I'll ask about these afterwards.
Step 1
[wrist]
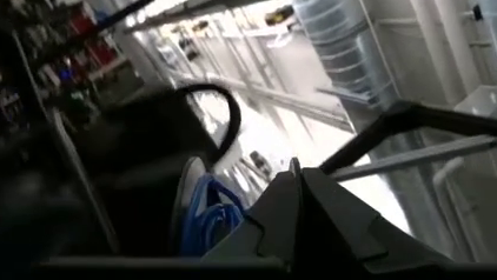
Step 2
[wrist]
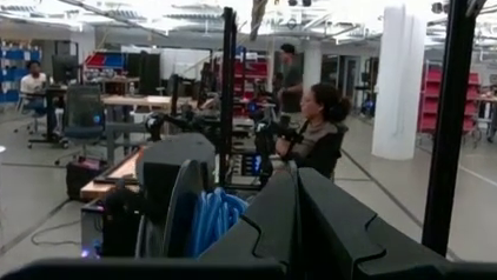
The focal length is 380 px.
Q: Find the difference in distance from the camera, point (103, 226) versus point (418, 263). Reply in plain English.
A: The additional distance from the camera to point (103, 226), beyond point (418, 263), is 234.9 cm.
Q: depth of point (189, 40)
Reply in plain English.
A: The depth of point (189, 40) is 531.4 cm.
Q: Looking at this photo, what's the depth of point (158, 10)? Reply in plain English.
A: In this image, the depth of point (158, 10) is roughly 517.1 cm.
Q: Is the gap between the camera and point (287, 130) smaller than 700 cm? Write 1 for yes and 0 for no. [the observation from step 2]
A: 1
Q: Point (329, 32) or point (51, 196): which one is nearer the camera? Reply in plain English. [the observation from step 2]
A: Looking at point (329, 32) and point (51, 196), what sits nearer the lens is point (51, 196).
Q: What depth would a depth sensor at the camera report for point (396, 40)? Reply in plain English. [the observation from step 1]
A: The camera depth at point (396, 40) is 264.5 cm.
